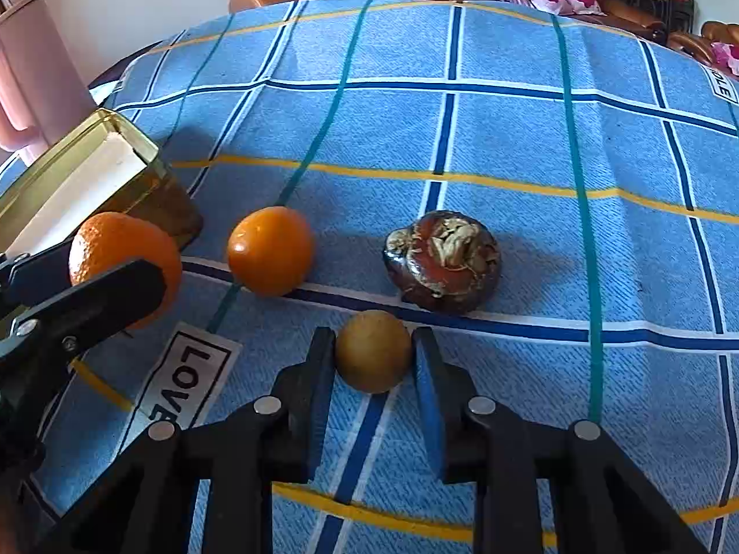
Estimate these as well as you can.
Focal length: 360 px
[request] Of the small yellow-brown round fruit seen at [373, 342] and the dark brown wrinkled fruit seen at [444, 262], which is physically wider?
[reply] The dark brown wrinkled fruit.
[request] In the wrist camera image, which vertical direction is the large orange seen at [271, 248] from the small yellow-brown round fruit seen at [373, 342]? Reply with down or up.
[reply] Up.
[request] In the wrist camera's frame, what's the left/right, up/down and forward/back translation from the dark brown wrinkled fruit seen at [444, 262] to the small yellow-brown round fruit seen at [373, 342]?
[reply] 1.0 inches left; 1.0 inches down; 0.6 inches back.
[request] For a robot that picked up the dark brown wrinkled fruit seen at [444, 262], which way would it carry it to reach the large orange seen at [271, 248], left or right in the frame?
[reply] Left.
